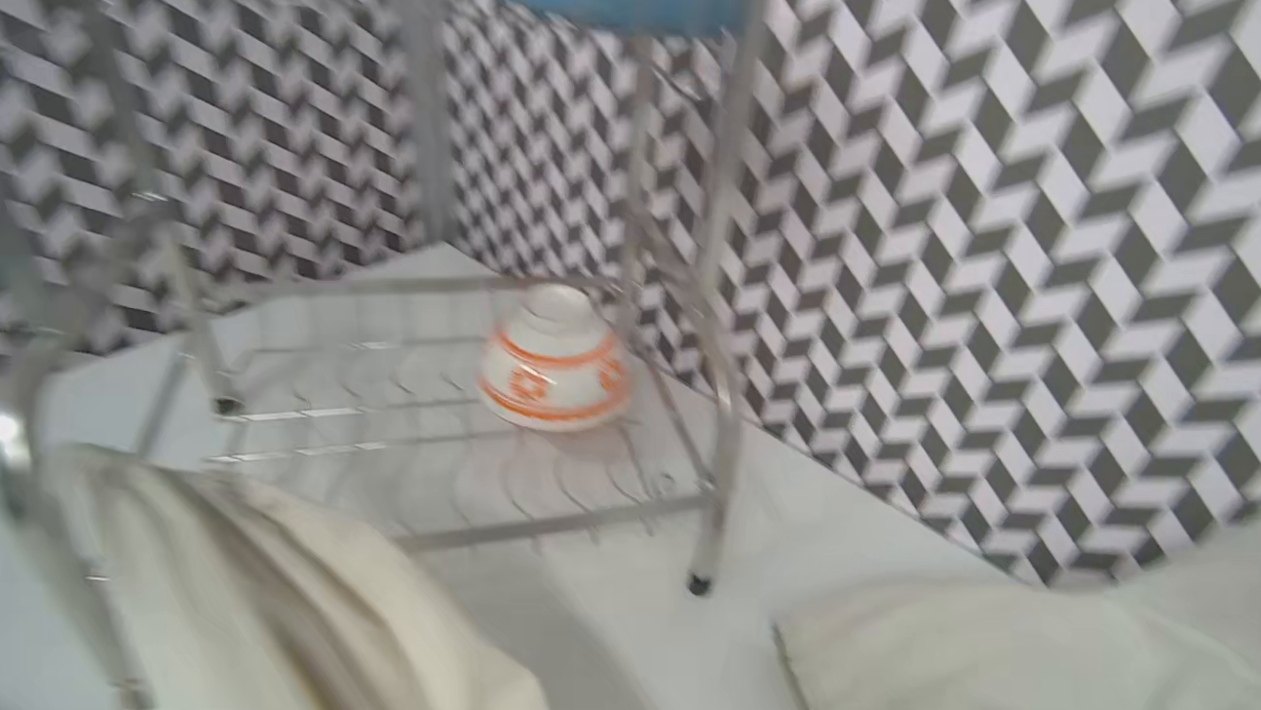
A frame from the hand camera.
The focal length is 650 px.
Let me know the depth of the bag at (295, 647). -> 19.5cm
Determine whether the orange-and-white bowl at (555, 373) is narrower than 4.4cm. Reply YES or NO. -> NO
Let me know the depth of the orange-and-white bowl at (555, 373). -> 45.3cm
